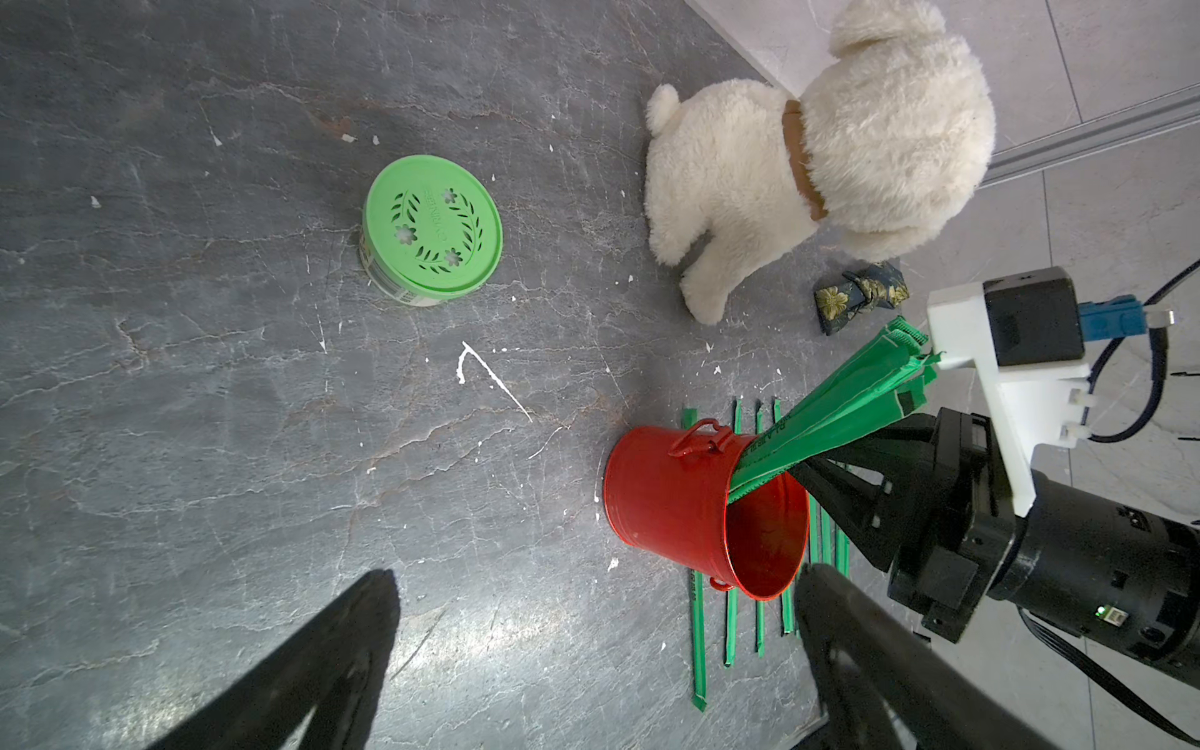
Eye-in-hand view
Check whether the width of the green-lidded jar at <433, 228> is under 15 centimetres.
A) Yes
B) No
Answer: A
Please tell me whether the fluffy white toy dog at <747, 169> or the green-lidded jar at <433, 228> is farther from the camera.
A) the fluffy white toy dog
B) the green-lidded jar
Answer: A
